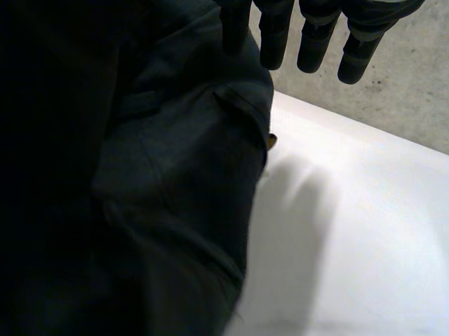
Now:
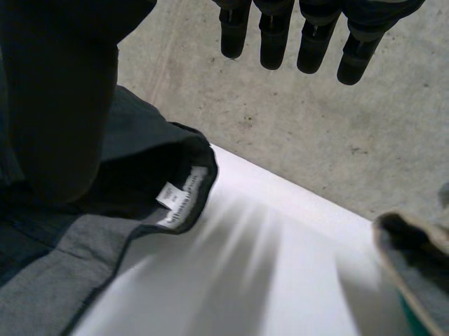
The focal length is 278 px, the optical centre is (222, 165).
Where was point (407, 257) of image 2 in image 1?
out of view
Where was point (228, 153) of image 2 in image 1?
[354, 121]
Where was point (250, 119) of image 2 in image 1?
[379, 83]
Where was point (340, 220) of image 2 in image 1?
out of view
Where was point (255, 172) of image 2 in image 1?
[391, 138]
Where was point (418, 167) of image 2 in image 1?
out of view
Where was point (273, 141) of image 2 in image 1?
[408, 104]
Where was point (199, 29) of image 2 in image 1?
out of view
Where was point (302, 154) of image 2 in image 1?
[446, 116]
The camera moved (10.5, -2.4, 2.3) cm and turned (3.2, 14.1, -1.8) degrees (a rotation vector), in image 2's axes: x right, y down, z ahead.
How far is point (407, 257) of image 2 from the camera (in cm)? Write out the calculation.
Same point in image 1: out of view, so can't triangulate
Depth by eye ≈ 19.8 cm
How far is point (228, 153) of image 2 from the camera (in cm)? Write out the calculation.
Same point in image 1: (354, 121)
Lens distortion: small
With the camera's turn undone = (354, 121) rotated by (-3.2, -14.1, 1.8) degrees = (278, 142)
Disparity in x = 278 − 228 = 50 px
Pixels from centre = 278 − 222 = 56 px
Depth = (focal length × move right − pixels from centre × move ahead) ÷ disparity = (278 × 10.5 − 56 × 2.3) ÷ 50 = (2919 − 128.8) ÷ 50 = 2790.2 ÷ 50 = 55.8 cm
